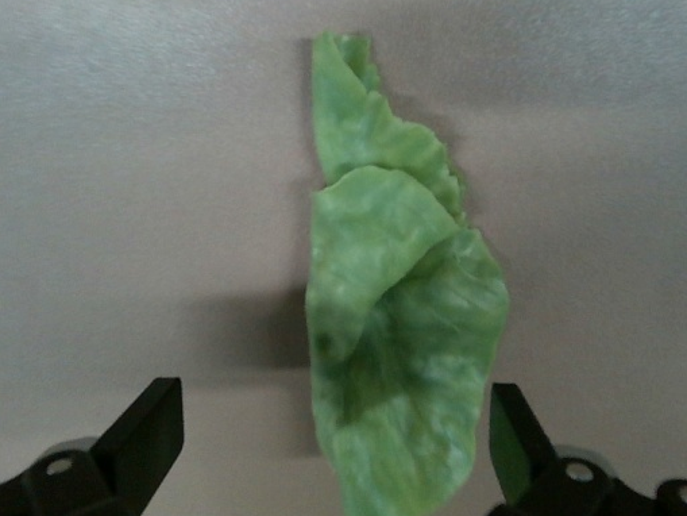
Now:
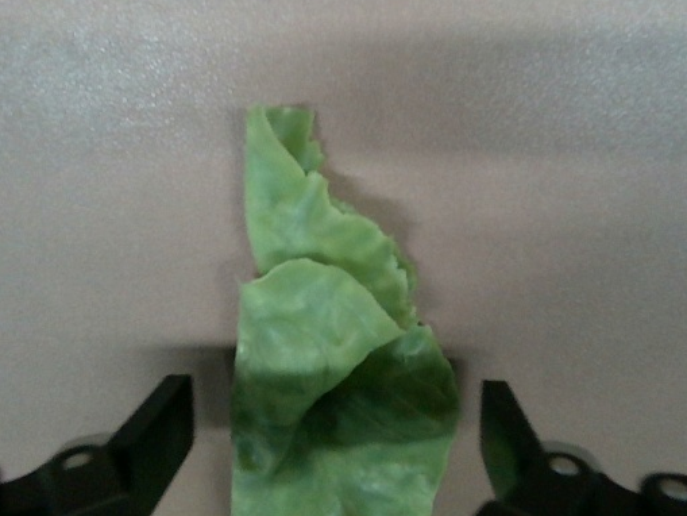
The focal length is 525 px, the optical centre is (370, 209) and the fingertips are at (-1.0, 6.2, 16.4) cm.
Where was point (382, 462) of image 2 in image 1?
[439, 354]
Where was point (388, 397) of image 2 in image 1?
[443, 293]
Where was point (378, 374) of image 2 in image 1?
[435, 272]
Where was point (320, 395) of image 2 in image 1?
[388, 287]
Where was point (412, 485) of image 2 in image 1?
[465, 375]
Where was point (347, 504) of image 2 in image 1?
[409, 389]
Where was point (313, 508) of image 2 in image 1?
[381, 391]
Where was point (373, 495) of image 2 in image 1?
[432, 381]
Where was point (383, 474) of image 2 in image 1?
[440, 365]
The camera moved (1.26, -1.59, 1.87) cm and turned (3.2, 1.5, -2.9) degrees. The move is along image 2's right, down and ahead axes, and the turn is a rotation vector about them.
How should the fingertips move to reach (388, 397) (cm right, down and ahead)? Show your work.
Match in image 1: (443, 293)
Lens distortion: small
Corrected for the turn = (443, 293) rotated by (-3.2, -1.5, 2.9) degrees = (425, 326)
Parallax in y = 326 - 397 = -71 px
Pixels from centre = 326 - 209 = 117 px
Depth = (focal length * move down - pixels from centre * move ahead) / parallax = (525 * (-1.59) - 117 * 1.87) / (-71) = (-834.75 - 218.79) / (-71) = -1053.54 / (-71) = 14.8 cm
Right of the camera = (x - centre x) * depth / focal length = (388 - 370) * 14.8 / 525 = 0.5 cm
Down from the camera = (y - centre y) * depth / focal length = (397 - 209) * 14.8 / 525 = 5.3 cm
Offset = (right, down, depth) - fingertips = (0.5, 5.3, 14.8) - (-1.0, 6.2, 16.4) = (1.5, -0.9, -1.6) cm
Would closing now pinch that exact spot? maybe
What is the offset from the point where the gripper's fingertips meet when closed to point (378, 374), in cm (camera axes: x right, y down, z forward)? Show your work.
Match in image 1: (435, 272)
Lens distortion: small
Corrected for the turn = (435, 272) rotated by (-3.2, -1.5, 2.9) degrees = (418, 305)
Parallax in y = 305 - 374 = -69 px
Pixels from centre = 305 - 209 = 96 px
Depth = (focal length * move down - pixels from centre * move ahead) / parallax = (525 * (-1.59) - 96 * 1.87) / (-69) = (-834.75 - 179.52) / (-69) = -1014.27 / (-69) = 14.7 cm
Right of the camera = (x - centre x) * depth / focal length = (378 - 370) * 14.7 / 525 = 0.2 cm
Down from the camera = (y - centre y) * depth / focal length = (374 - 209) * 14.7 / 525 = 4.6 cm
Offset = (right, down, depth) - fingertips = (0.2, 4.6, 14.7) - (-1.0, 6.2, 16.4) = (1.2, -1.6, -1.7) cm
Would closing now pinch that exact spot? maybe
